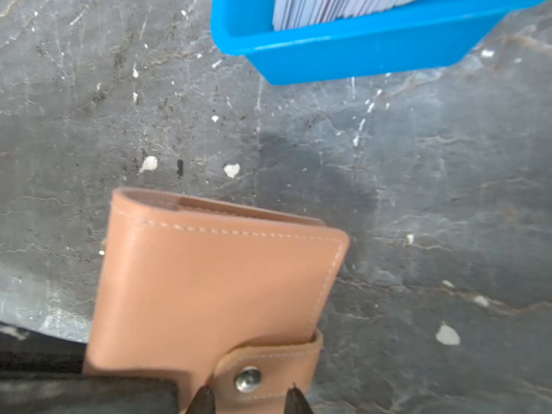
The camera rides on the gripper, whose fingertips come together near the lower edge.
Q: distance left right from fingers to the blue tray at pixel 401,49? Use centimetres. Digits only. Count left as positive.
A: -5.1
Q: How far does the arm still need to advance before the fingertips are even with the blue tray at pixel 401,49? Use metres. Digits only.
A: 0.051
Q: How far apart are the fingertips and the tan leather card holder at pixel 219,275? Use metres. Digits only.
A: 0.050
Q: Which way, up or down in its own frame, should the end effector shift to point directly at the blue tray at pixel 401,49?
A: up
